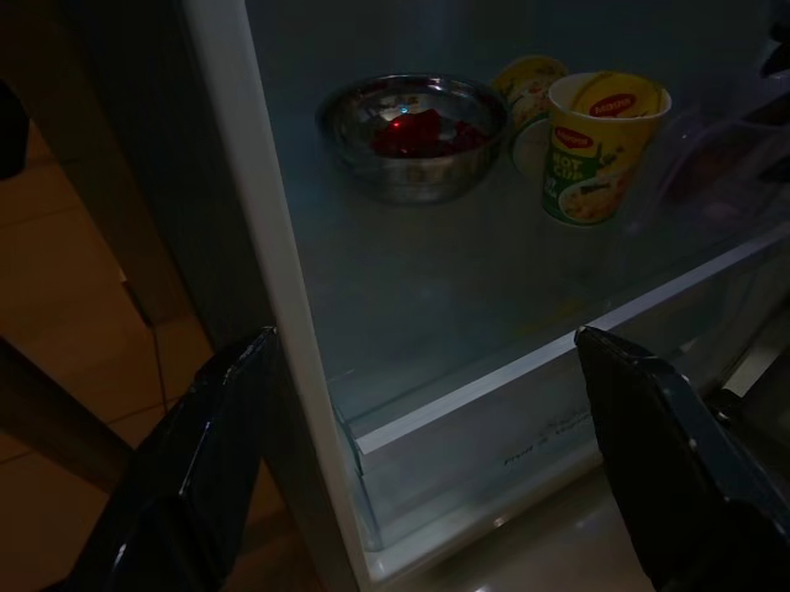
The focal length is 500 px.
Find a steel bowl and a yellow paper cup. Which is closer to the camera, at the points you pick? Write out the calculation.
Steel bowl: pixel (361, 110), depth ≈ 48.5 cm
Yellow paper cup: pixel (594, 154), depth ≈ 38.9 cm
Depths: 38.9 < 48.5
Closer to the camera: yellow paper cup
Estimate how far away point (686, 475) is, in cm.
7.0
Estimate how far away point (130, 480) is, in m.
0.067
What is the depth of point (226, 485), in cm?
7.8
